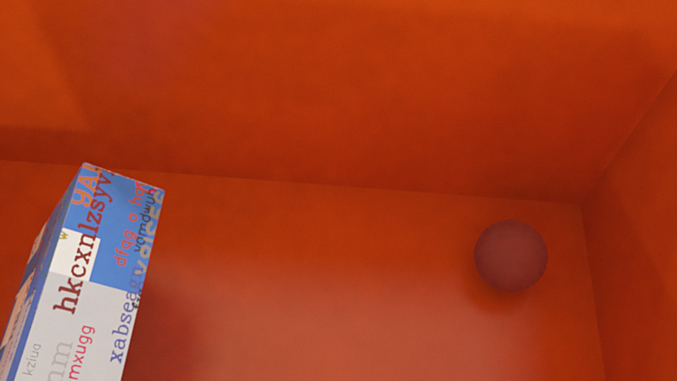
Query: depth from camera for the ball at (511, 255)
Result: 34.5 centimetres.
Query: pixel (88, 359) further from lens than pixel (210, 240)
(Y/N)
Result: N.
Query: how far past pixel (121, 65) is pixel (148, 271), depth-wise
Result: 4.9 centimetres.
Query: How distant is the ball at (511, 255) from pixel (564, 151)?
Result: 6.6 centimetres.
Query: Report the point-to-point distance between pixel (554, 274) and pixel (88, 359).
Result: 25.6 centimetres.
